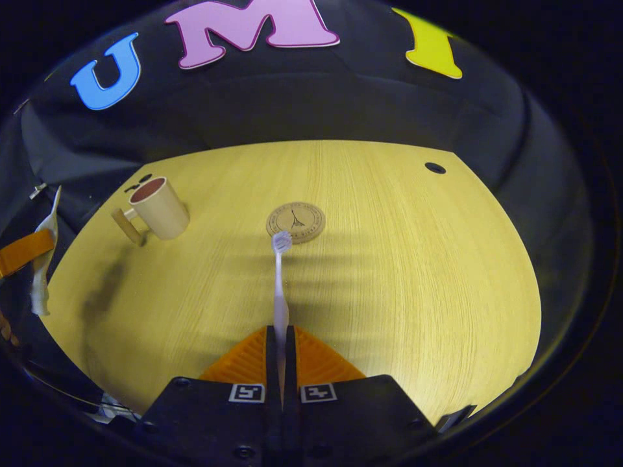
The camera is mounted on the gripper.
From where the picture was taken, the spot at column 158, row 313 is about 200 millimetres away.
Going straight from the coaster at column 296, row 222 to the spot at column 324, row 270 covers 95 millimetres.
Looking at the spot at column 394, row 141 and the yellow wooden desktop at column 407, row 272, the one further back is the spot at column 394, row 141.
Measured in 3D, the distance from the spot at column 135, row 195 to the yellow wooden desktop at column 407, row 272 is 427 millimetres.
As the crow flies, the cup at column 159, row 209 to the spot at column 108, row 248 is 218 millimetres.
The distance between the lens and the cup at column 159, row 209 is 250 millimetres.
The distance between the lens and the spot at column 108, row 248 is 284 millimetres.
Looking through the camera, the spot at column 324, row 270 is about 252 millimetres away.
